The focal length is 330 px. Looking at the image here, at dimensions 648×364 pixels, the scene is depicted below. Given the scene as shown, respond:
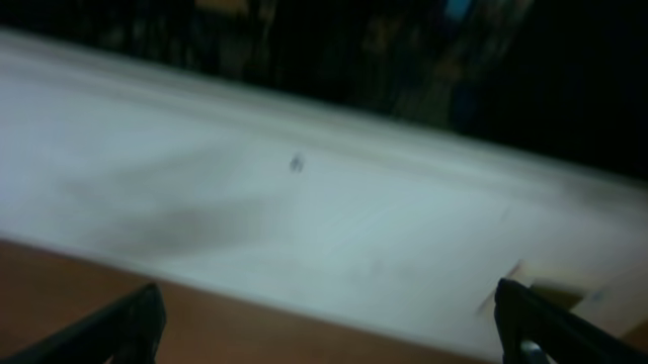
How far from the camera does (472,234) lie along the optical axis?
1.485ft

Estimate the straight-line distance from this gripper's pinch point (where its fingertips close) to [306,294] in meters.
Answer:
0.521

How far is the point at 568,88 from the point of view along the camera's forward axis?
0.364 m

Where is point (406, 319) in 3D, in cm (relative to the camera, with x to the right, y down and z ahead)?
(15.2, 24.7, 58.4)

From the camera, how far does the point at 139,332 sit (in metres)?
0.083

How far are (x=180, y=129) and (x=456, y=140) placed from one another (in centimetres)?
35.2

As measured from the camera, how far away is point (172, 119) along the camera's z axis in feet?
1.369

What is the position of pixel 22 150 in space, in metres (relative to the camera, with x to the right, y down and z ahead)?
(-0.446, -0.046, 0.486)

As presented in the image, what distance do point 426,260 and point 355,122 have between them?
0.239m

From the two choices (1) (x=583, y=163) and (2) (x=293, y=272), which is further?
(2) (x=293, y=272)

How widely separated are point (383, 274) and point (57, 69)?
528 mm

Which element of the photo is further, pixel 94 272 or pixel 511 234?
pixel 94 272

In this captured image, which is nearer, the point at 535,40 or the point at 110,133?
the point at 535,40

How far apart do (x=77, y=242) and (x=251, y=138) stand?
0.439 meters

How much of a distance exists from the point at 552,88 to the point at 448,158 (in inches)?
5.29

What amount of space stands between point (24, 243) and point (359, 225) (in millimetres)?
640

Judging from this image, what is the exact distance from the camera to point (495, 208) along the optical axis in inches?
16.68

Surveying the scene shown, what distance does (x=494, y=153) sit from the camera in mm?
413

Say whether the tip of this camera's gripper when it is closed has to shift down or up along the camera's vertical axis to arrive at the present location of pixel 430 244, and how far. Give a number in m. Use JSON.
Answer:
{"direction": "down", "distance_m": 0.057}

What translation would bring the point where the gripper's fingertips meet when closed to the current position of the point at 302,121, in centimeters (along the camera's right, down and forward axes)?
(-2.3, -10.7, 30.6)

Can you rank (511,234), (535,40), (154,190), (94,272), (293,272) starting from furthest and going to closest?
(94,272), (293,272), (154,190), (511,234), (535,40)

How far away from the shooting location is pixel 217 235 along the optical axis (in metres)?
0.530

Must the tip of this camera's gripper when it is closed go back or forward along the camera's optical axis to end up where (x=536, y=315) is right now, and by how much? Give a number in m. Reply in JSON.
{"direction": "back", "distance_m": 0.018}

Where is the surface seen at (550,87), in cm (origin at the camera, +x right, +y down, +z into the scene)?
(25.8, -10.5, 36.6)

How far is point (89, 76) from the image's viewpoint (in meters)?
0.401

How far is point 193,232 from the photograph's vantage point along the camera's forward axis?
533 mm

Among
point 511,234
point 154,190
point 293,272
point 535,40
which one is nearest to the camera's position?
point 535,40
